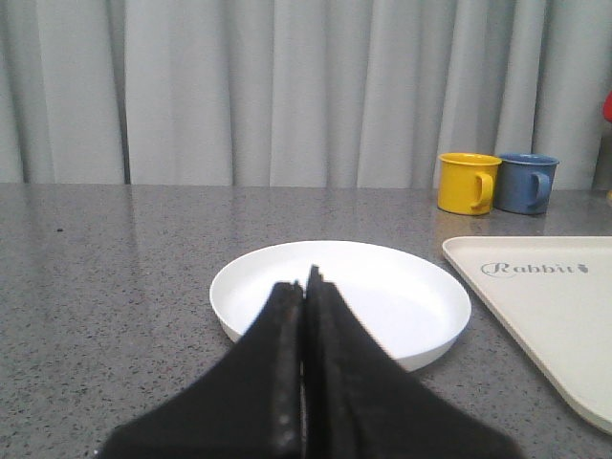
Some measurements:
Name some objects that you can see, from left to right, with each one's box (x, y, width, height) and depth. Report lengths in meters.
- white curtain: [0, 0, 612, 189], 0.679 m
- white bowl: [209, 241, 262, 129], 0.356 m
- yellow mug: [438, 152, 63, 63], 0.579 m
- cream cutting board: [443, 236, 169, 197], 0.374 m
- blue mug: [493, 153, 66, 61], 0.593 m

